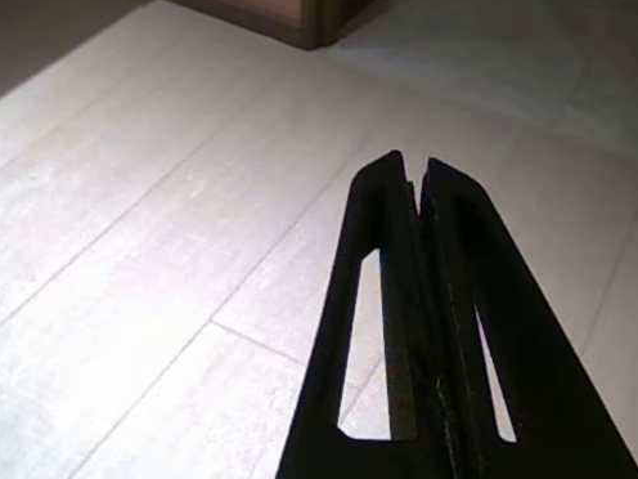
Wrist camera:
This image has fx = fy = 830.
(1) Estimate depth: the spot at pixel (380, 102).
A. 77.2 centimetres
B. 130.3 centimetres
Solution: B
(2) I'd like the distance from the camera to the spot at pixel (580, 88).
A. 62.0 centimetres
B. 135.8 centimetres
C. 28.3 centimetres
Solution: B
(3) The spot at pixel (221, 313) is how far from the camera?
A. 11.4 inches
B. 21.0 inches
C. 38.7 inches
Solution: C
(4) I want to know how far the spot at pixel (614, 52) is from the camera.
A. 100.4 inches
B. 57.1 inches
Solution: B
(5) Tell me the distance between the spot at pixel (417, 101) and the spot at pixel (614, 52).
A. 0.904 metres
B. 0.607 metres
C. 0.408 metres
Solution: C
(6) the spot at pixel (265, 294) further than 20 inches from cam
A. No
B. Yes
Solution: B
